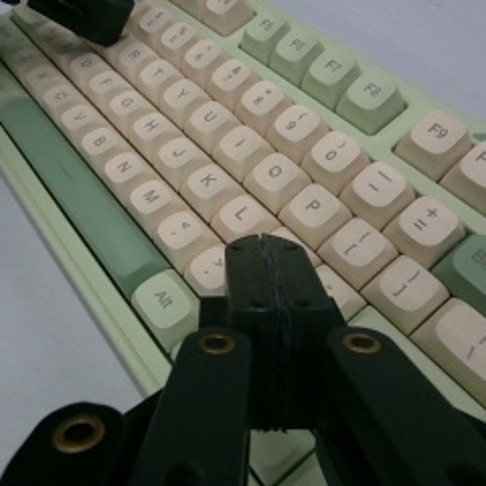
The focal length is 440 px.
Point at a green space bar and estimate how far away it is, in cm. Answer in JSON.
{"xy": [126, 252], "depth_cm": 14.9}
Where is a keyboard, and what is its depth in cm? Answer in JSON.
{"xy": [179, 140], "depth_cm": 16.9}
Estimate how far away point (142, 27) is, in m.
0.20
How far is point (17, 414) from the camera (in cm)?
15.4
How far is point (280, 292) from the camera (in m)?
0.08
